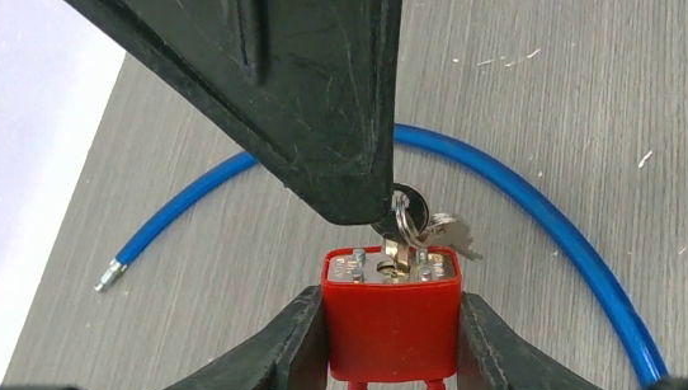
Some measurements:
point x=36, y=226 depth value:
57.2 centimeters.
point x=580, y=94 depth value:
28.3 centimeters.
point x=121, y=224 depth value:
49.9 centimeters.
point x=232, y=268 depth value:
39.1 centimeters.
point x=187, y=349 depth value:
38.5 centimeters.
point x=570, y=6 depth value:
31.0 centimeters.
